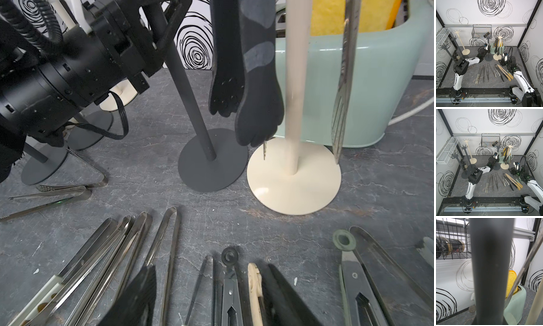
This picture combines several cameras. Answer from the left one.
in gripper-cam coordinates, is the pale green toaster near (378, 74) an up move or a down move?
Up.
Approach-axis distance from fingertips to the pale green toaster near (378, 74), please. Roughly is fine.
18 cm.
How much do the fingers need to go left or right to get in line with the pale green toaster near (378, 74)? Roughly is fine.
Right by 19 cm.
